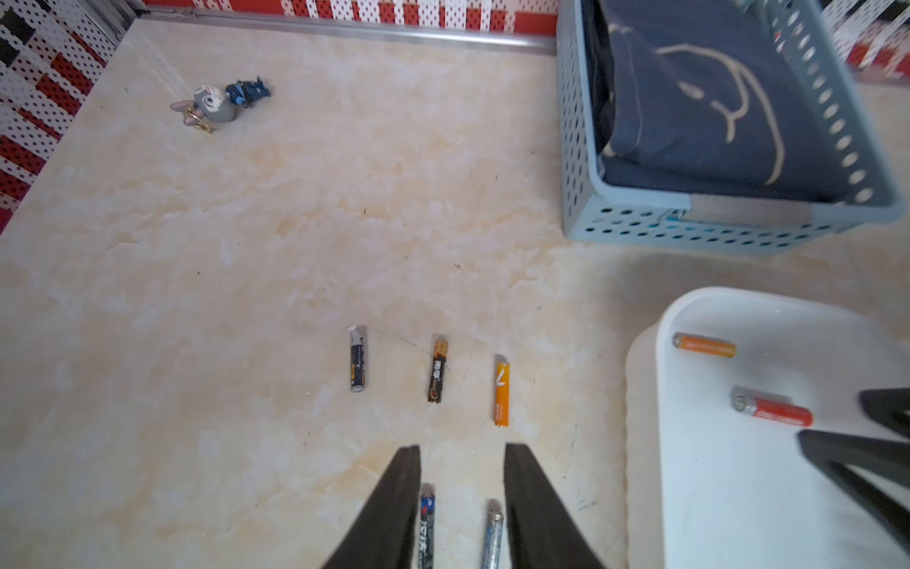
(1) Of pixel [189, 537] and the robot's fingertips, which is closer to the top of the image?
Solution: The robot's fingertips are closer to the top edge than pixel [189, 537].
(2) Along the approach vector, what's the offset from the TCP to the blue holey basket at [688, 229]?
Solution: Counting only the direction the gripper points, the blue holey basket at [688, 229] is ahead of the jaw tips by 18.1cm.
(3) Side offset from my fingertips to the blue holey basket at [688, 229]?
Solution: The lateral shift required before the jaws line up with the blue holey basket at [688, 229] is 18.1cm right.
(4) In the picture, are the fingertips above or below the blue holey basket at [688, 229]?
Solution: In the picture, the fingertips are below the blue holey basket at [688, 229].
